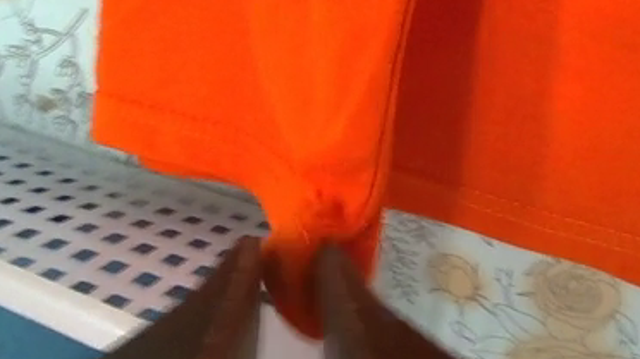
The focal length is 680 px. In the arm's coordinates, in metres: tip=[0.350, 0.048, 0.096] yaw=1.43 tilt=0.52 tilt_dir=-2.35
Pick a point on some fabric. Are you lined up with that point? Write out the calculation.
Fabric: at (621, 95)
Where the gripper would land: (289, 256)
Offset right in the image ≈ 0.060 m
Offset up in the image ≈ 0.018 m
Image right, in the arm's axes = (cos(yaw), sin(yaw)) = (cos(1.43), sin(1.43)) = (0.140, 0.990)
Image up, in the arm's axes = (-sin(yaw), cos(yaw)) = (-0.990, 0.140)
Move = offset right × image right + offset up × image up = 0.060 × (0.140, 0.990) + 0.018 × (-0.990, 0.140) = (-0.009, 0.062) m
Goal = tip + move = (0.350, 0.048) + (-0.009, 0.062) = (0.341, 0.110) m
Length of the move = √((-0.009)² + 0.062²) = 0.063 m
Lined up (within 0.02 m)? 0.063 ≥ 0.02, so no
